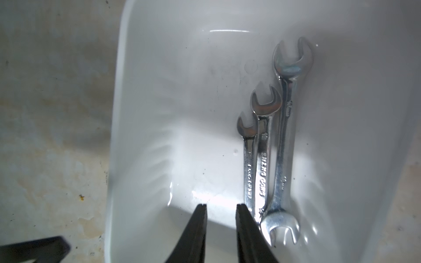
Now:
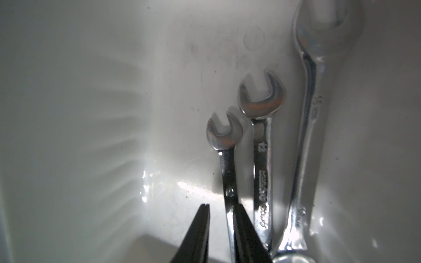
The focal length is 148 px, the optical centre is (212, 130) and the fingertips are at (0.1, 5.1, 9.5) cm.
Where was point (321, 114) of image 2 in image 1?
[293, 113]
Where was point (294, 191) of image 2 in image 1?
[279, 166]
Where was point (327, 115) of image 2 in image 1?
[296, 113]
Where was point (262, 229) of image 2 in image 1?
[261, 196]
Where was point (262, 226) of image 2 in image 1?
[260, 195]
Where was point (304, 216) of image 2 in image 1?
[285, 183]
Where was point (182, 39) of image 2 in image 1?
[205, 66]
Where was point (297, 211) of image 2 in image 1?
[282, 180]
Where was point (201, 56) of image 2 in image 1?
[217, 77]
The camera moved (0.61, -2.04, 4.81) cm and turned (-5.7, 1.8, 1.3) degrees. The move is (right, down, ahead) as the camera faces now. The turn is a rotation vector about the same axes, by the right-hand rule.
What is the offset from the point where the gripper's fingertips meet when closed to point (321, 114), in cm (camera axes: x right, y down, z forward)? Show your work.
In image 1: (293, 113)
Lens distortion: small
Corrected for the turn = (293, 113) rotated by (5.7, -1.8, -1.3) degrees = (288, 96)
Parallax in x = 288 - 321 = -33 px
Pixels from centre = 288 - 212 = 76 px
Depth = (focal length * move right - pixels from centre * move ahead) / parallax = (148 * 0.61 - 76 * 4.81) / (-33) = (90.28 - 365.56) / (-33) = -275.28 / (-33) = 8.3 cm
Right of the camera = (x - centre x) * depth / focal length = (321 - 212) * 8.3 / 148 = 6.1 cm
Down from the camera = (y - centre y) * depth / focal length = (114 - 130) * 8.3 / 148 = -0.9 cm
Offset = (right, down, depth) - fingertips = (6.1, -0.9, 8.3) - (0.1, 5.1, 9.5) = (6.0, -6.0, -1.2) cm
Would the fingertips close on that exact spot? no
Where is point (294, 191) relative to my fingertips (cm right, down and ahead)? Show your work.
In image 1: (279, 166)
Lens distortion: small
Corrected for the turn = (279, 166) rotated by (5.7, -1.8, -1.3) degrees = (273, 149)
Parallax in y = 149 - 191 = -42 px
Pixels from centre = 149 - 130 = 19 px
Depth = (focal length * move down - pixels from centre * move ahead) / parallax = (148 * (-2.04) - 19 * 4.81) / (-42) = (-301.92 - 91.39) / (-42) = -393.31 / (-42) = 9.4 cm
Right of the camera ≈ 5.2 cm
Down from the camera ≈ 3.6 cm
Offset = (right, down, depth) - fingertips = (5.2, 3.6, 9.4) - (0.1, 5.1, 9.5) = (5.1, -1.5, -0.1) cm
Would the fingertips close on that exact spot? no
